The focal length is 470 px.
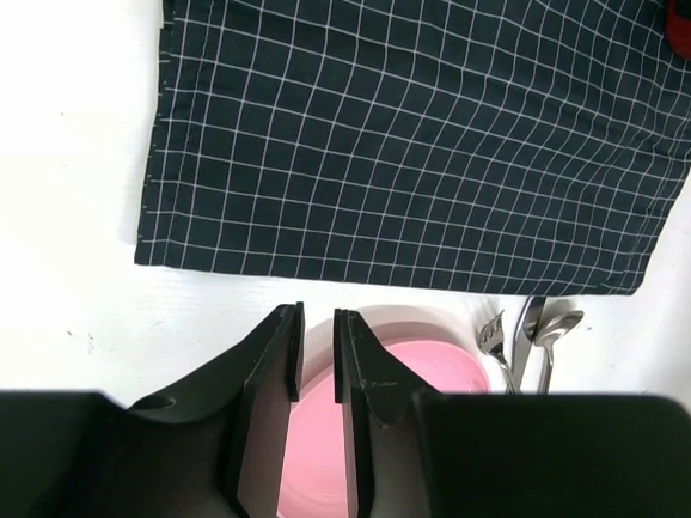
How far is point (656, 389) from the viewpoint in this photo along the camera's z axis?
1.825 feet

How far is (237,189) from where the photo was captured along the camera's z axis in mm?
262

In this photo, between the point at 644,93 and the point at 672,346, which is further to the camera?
the point at 672,346

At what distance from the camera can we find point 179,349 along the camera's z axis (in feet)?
0.98

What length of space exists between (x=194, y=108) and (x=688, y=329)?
0.56 m

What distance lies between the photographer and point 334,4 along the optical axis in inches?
9.65

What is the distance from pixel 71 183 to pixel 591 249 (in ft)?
1.23

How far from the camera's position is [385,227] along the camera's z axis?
1.012 ft

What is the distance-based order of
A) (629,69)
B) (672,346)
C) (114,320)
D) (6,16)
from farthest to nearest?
1. (672,346)
2. (629,69)
3. (114,320)
4. (6,16)

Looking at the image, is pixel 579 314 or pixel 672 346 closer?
pixel 579 314

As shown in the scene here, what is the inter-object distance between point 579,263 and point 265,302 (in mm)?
257

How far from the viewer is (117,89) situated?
229mm

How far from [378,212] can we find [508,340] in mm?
198

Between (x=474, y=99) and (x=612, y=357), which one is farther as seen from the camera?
(x=612, y=357)

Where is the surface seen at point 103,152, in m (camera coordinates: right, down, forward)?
(-0.125, -0.055, 0.238)

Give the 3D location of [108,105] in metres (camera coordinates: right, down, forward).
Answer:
(-0.118, -0.076, 0.231)

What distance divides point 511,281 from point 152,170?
270mm

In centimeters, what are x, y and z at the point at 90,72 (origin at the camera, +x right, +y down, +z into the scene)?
(-12.3, -9.0, 22.3)

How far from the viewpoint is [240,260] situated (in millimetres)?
275

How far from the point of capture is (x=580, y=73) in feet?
1.04

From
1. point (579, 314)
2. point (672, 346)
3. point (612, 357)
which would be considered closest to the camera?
point (579, 314)

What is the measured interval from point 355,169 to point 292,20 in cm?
8.7

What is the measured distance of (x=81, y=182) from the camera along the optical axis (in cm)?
23.9
